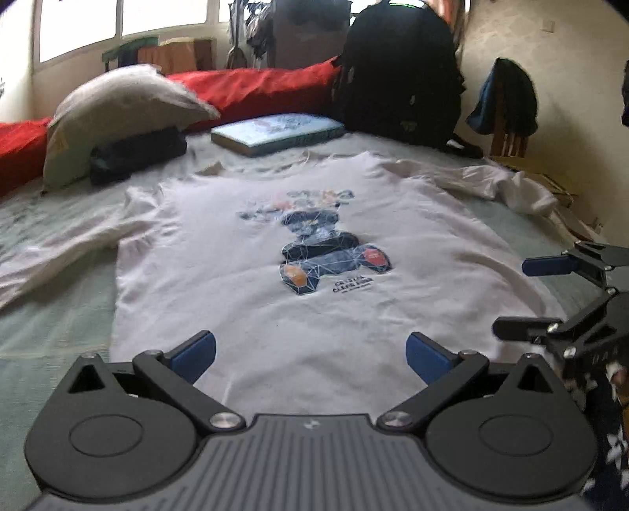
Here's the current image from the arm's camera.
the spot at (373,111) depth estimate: 67.1 cm
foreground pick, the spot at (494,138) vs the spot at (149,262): the spot at (149,262)
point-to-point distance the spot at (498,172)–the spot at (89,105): 89.0 cm
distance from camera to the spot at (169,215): 32.0 cm
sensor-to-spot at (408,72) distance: 59.8 cm
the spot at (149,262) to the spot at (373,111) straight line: 65.8 cm
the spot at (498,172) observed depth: 41.4 cm
